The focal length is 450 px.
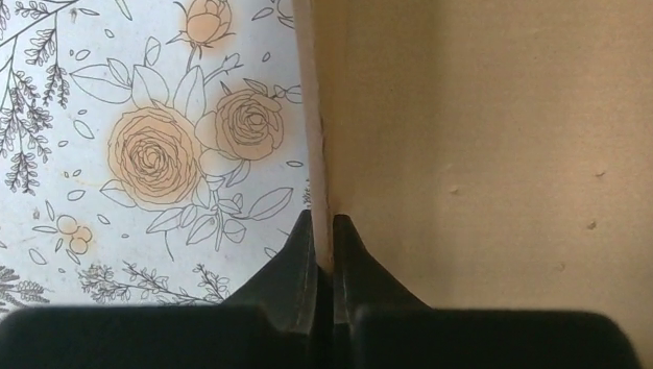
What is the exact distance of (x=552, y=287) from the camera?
15.8cm

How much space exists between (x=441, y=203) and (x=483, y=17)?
0.063m

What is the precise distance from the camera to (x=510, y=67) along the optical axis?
5.56 inches

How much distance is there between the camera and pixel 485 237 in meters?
0.157

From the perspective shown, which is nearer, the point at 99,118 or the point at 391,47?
the point at 391,47

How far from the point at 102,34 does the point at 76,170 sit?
5.5 cm

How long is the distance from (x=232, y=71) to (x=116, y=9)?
4.9 cm

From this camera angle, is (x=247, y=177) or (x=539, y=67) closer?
(x=539, y=67)

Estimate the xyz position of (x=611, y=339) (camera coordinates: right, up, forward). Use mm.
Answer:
(21, -11, 32)

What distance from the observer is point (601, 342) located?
1.27 inches

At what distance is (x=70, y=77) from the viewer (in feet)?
0.565

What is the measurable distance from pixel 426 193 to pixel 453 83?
0.039 m

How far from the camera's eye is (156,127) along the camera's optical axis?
6.73 inches

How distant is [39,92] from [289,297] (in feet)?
0.502

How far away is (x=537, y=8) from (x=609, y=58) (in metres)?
0.027

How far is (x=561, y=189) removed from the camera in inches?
5.84

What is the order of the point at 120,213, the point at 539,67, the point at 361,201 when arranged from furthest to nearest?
the point at 120,213, the point at 361,201, the point at 539,67

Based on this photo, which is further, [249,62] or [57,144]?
[57,144]

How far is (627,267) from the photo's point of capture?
15.1cm

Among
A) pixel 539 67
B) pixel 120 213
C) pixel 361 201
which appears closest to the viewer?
pixel 539 67

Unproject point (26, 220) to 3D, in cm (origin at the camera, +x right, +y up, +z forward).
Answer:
(-12.7, -1.5, 19.1)

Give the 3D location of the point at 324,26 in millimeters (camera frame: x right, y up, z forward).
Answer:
(0, 52, 145)

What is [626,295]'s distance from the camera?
154 mm
